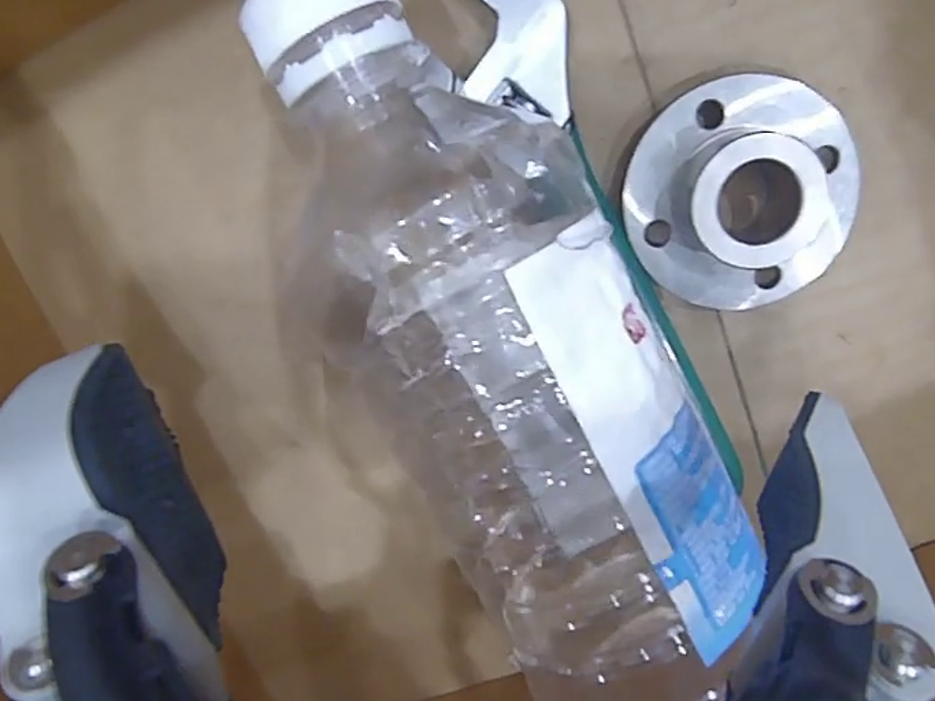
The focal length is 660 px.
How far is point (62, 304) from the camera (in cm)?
18.6
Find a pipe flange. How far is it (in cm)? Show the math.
Position in the image: (738, 193)
Opposite edges: (684, 94), (800, 287)
Apparent span = sqrt((800 - 684)^2 + (287 - 94)^2) = 225 px
Physical span ≈ 5.6 cm
Depth = focal length * physical span / apparent span = 660 * 5.6 / 225 = 16.4 cm
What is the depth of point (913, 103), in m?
0.157
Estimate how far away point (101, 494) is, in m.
0.086
